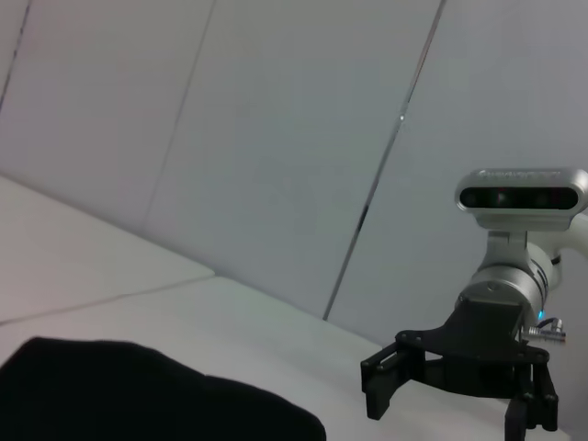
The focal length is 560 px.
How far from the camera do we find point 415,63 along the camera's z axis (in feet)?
2.734

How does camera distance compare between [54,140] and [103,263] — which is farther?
[54,140]

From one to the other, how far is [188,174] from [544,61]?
586 millimetres

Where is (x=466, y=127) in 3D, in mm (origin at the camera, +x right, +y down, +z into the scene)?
(256, -139, 811)

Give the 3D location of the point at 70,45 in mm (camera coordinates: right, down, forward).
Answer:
(-408, -335, 1061)

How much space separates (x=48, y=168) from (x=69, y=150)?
62mm

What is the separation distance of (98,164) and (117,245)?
206 millimetres

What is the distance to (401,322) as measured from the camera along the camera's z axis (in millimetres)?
864

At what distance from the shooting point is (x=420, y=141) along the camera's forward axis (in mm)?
835

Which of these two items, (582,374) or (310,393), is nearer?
(310,393)

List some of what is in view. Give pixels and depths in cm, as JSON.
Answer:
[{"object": "shirt", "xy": [138, 395], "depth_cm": 48.5}]

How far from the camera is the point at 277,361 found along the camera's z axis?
0.670 metres

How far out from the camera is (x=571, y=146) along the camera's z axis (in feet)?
2.504

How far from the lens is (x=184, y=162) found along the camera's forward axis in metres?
0.995

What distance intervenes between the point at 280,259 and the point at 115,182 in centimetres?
35.7

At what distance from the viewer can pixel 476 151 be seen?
0.807 meters

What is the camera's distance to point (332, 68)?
88.2 cm
